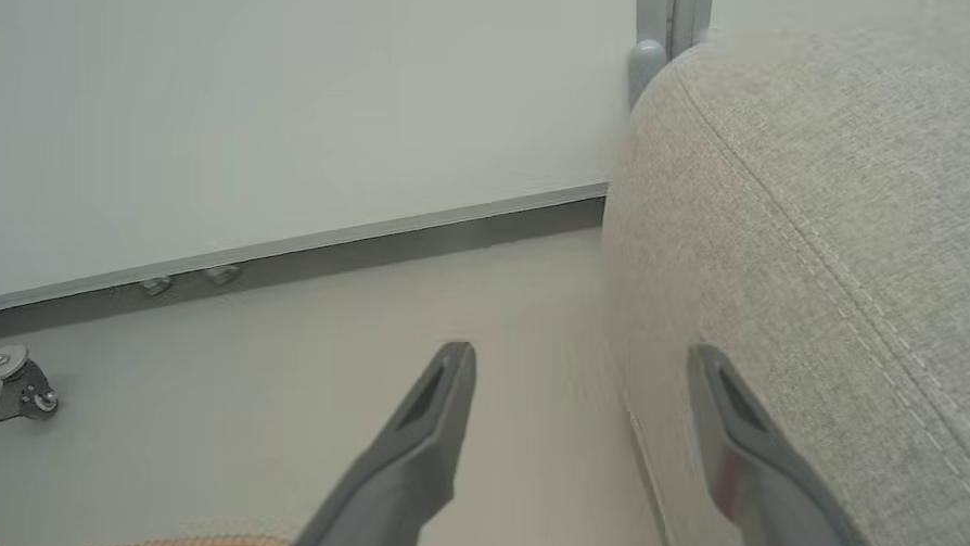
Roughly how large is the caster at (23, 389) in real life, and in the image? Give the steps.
Real size ~ 5.9 cm
Endpoints: (22, 363), (26, 417)
Size in pixels = sqrt((26 - 22)**2 + (417 - 363)**2) = 54 px
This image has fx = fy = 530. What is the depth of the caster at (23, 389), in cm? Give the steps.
Depth = focal length * real size / size in pixels = 530 * 5.9 / 54 = 57.9 cm
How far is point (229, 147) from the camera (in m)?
0.546
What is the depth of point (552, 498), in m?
0.464
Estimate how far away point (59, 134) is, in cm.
50.5
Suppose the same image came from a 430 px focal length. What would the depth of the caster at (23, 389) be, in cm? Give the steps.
Depth = focal length * real size / size in pixels = 430 * 5.9 / 54 = 47.0 cm
